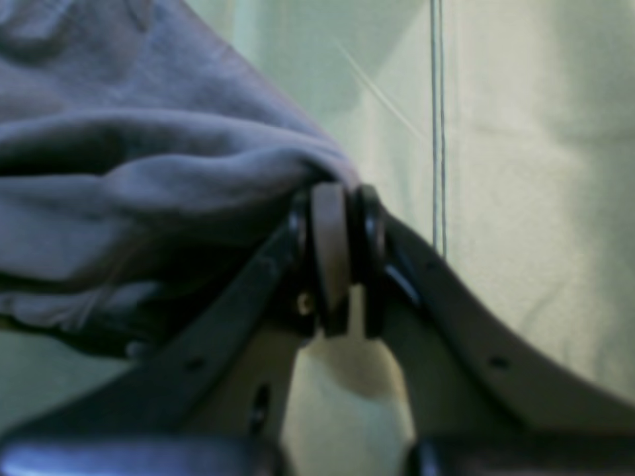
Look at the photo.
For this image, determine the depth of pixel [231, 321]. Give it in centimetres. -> Approximately 6.9 cm.
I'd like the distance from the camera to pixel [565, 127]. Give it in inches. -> The depth is 9.0 in.
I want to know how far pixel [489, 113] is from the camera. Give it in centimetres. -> 23.1 cm.
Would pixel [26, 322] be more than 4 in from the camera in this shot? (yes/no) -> yes
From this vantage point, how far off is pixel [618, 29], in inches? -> Somewhere near 9.7 in.
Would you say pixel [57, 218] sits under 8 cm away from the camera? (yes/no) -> no
